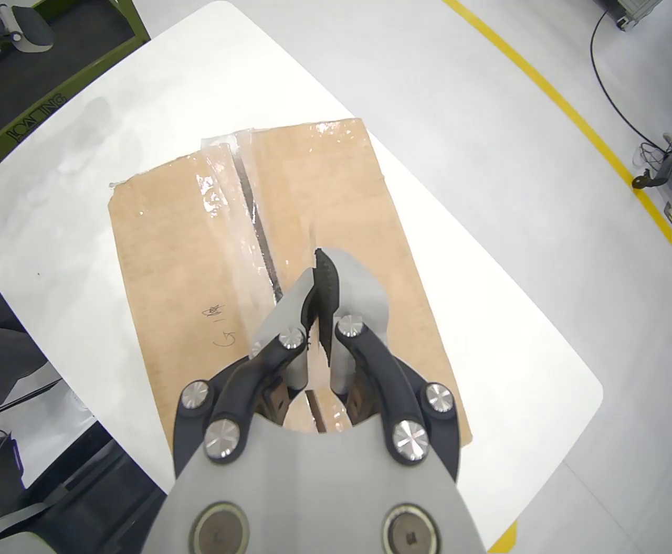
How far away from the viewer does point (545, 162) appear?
1144 millimetres

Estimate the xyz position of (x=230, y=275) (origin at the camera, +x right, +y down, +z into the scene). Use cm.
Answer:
(-7.8, 0.9, 20.6)

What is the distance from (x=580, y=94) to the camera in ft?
4.12

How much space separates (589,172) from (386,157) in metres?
1.53

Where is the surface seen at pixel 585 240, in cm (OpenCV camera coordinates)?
(127.7, -11.8, 111.1)

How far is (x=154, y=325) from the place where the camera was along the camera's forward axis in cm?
19.9

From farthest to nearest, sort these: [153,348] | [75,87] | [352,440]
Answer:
1. [75,87]
2. [153,348]
3. [352,440]

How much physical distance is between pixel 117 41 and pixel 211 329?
84.4 cm

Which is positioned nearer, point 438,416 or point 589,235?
point 438,416

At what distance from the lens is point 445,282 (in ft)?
1.28

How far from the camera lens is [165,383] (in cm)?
19.4

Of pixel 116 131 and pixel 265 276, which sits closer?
pixel 265 276

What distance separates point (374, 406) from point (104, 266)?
1.436ft

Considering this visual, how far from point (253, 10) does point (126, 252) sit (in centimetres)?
147.9

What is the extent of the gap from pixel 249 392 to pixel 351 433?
0.097ft

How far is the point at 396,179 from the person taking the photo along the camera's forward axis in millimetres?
402

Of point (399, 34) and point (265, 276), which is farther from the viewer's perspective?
point (399, 34)

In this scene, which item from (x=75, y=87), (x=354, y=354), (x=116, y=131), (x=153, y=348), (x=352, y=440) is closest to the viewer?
(x=352, y=440)

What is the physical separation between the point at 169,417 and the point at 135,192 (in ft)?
0.61

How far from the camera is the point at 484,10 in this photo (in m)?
1.25

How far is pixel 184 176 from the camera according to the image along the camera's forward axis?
0.21 meters

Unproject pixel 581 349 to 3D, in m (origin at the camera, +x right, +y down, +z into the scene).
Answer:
(1.172, 0.387, 1.027)

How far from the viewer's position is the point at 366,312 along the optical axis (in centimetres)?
10.0
